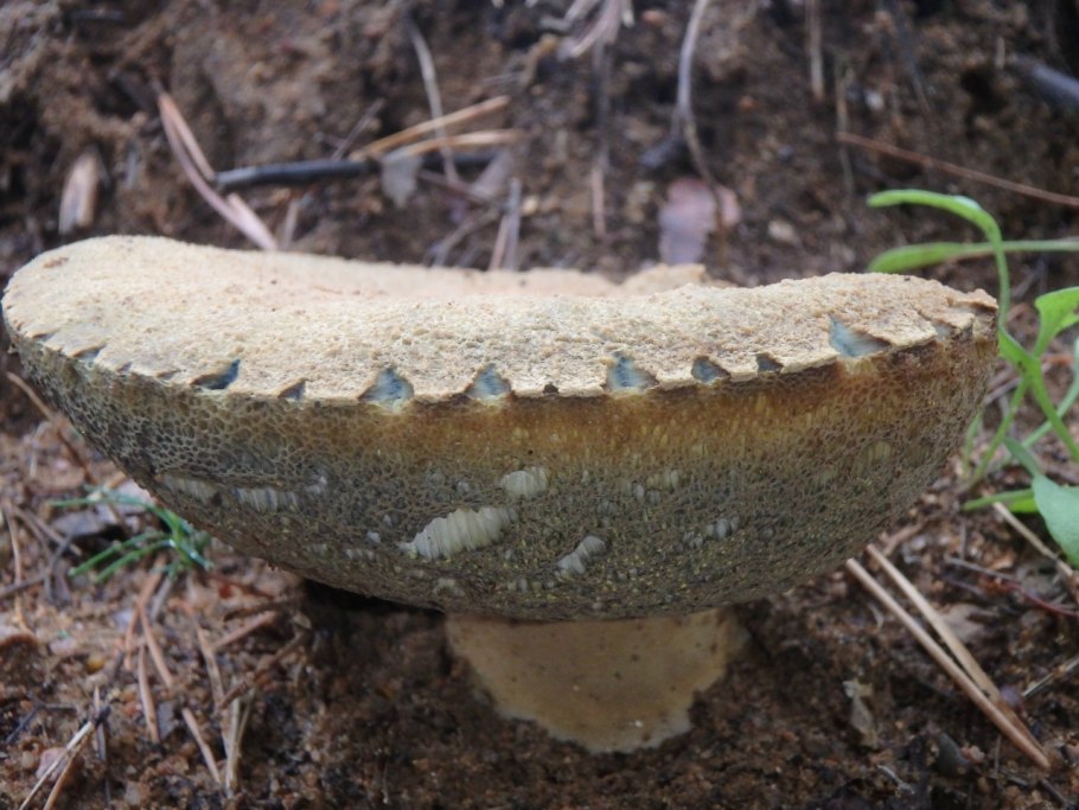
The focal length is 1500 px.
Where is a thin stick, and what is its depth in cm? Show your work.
Position in the image: (952, 669)
Opposite edges: (848, 560), (1047, 769)
Span in the image = sqrt((1047 - 848)^2 + (769 - 560)^2) = 289 px
Physical span ≈ 3.2 cm
Distance = focal length * physical span / span in the image = 1500 * 3.2 / 289 = 16.6 cm
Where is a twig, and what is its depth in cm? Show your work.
Position in the image: (318, 171)
Opposite edges: (214, 180), (489, 157)
Span in the image = sqrt((489 - 214)^2 + (180 - 157)^2) = 276 px
Physical span ≈ 4.3 cm
Distance = focal length * physical span / span in the image = 1500 * 4.3 / 276 = 23.4 cm
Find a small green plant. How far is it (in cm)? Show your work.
Position in the image: (144, 541)
Opposite edges: (52, 504), (205, 548)
Span in the image = sqrt((205 - 52)^2 + (548 - 504)^2) = 159 px
Physical span ≈ 2.0 cm
Distance = focal length * physical span / span in the image = 1500 * 2.0 / 159 = 18.9 cm
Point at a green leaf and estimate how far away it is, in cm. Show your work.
Position in the image: (972, 218)
Opposite edges: (896, 189), (1010, 278)
Span in the image = sqrt((1010 - 896)^2 + (278 - 189)^2) = 145 px
Physical span ≈ 1.7 cm
Distance = focal length * physical span / span in the image = 1500 * 1.7 / 145 = 17.6 cm
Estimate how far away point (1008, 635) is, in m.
0.175
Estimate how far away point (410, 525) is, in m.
0.135
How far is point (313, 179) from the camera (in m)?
0.234
